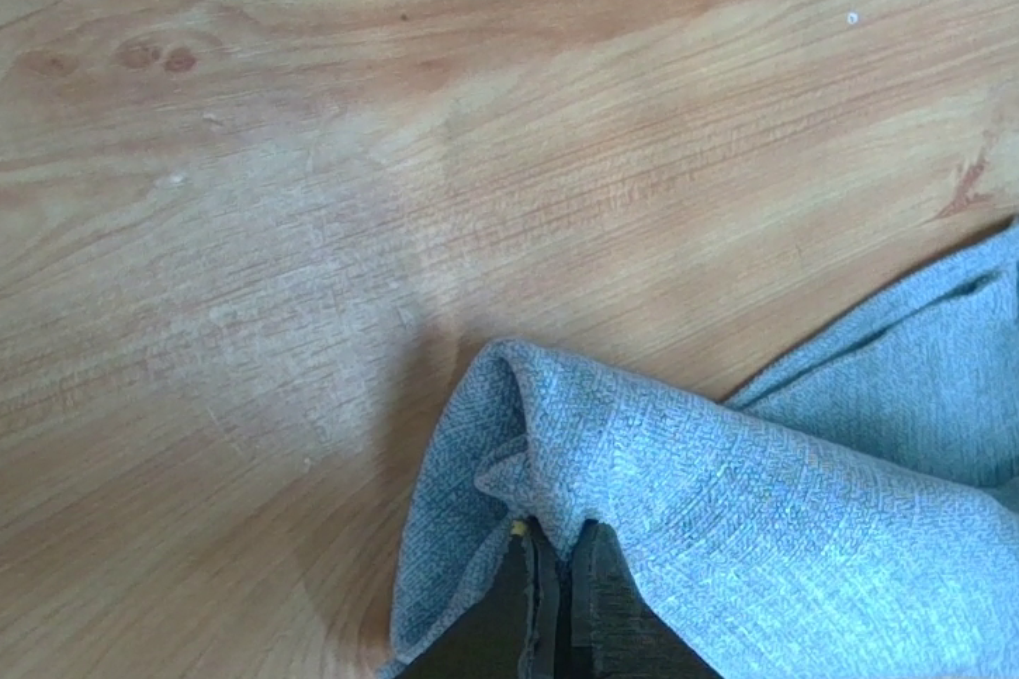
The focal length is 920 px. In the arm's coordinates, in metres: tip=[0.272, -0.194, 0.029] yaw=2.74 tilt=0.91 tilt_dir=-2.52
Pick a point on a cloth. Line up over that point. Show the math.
Cloth: at (855, 516)
Going straight down, the gripper lands at: (495, 518)
Offset right in the picture ≈ 0.069 m
Offset up in the picture ≈ -0.002 m
Picture right, in the arm's axes = (cos(yaw), sin(yaw)) = (cos(2.74), sin(2.74)) = (-0.920, 0.391)
Picture up, in the arm's axes = (-sin(yaw), cos(yaw)) = (-0.391, -0.920)
Move = offset right · picture right + offset up · picture up = 0.069 · (-0.920, 0.391) + (-0.002) · (-0.391, -0.920) = (-0.063, 0.029) m
New position = tip + move = (0.272, -0.194) + (-0.063, 0.029) = (0.209, -0.165) m
Distance to move = √((-0.063)² + 0.029²) = 0.069 m
Lined up before the move (within 0.02 m)? 0.069 ≥ 0.02, so no
